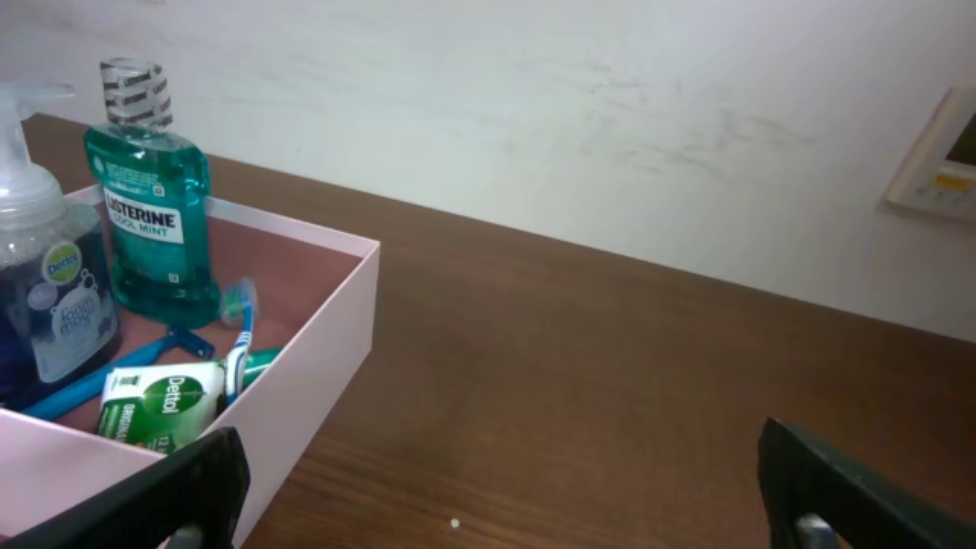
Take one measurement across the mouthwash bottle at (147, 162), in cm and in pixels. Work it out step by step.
Real span ~ 17.4 cm
Endpoints: (127, 60), (180, 325)
Span in pixels = sqrt((180 - 127)**2 + (325 - 60)**2) = 270 px
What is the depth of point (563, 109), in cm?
55.7
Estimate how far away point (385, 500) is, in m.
0.272
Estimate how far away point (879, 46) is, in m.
0.476
